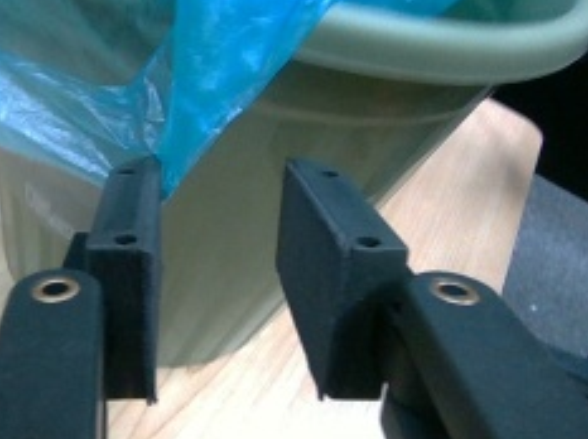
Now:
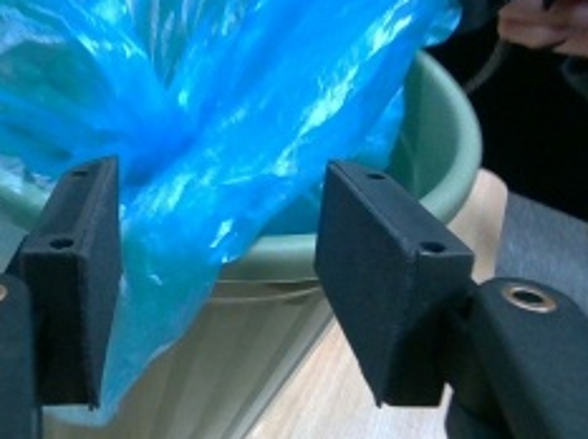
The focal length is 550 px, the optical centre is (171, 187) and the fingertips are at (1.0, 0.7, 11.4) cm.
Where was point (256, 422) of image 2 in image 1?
[265, 322]
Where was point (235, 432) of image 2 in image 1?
[243, 329]
